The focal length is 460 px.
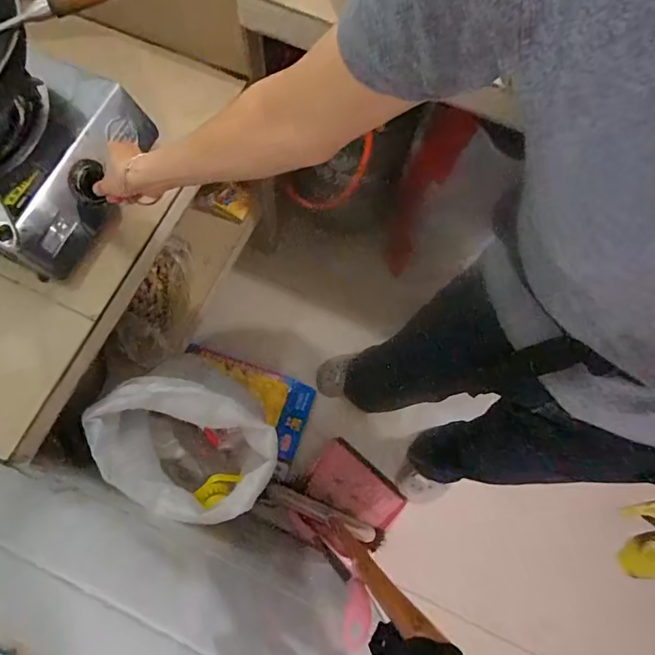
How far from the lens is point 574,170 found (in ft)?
0.788

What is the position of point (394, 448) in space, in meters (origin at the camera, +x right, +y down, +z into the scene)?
(0.176, 0.331, 1.258)

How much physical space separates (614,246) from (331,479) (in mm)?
1051

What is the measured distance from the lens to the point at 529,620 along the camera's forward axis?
3.925 feet

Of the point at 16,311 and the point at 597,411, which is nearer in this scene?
the point at 597,411

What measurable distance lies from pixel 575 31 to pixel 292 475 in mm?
1092

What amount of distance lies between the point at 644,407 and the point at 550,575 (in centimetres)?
111.4

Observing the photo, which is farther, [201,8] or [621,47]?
[201,8]

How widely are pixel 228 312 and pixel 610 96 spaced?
1157mm

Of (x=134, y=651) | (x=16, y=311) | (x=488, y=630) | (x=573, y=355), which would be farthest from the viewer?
(x=488, y=630)

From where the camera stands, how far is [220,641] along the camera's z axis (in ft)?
1.242

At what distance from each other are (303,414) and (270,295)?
0.358m

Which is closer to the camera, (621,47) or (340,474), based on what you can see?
(621,47)

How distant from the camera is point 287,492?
1.129m

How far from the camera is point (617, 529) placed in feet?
4.375

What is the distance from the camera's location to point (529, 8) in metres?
0.208

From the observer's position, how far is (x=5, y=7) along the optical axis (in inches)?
22.19

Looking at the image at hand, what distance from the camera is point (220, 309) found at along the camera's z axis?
50.50 inches

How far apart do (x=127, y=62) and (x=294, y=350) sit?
0.819m

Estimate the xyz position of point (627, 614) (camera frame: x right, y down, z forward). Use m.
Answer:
(0.758, 0.734, 1.209)

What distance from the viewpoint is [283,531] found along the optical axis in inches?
43.44

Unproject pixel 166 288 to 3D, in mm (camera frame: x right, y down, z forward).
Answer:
(-348, -81, 969)

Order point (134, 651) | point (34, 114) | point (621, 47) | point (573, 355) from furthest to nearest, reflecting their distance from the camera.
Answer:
point (34, 114)
point (573, 355)
point (134, 651)
point (621, 47)
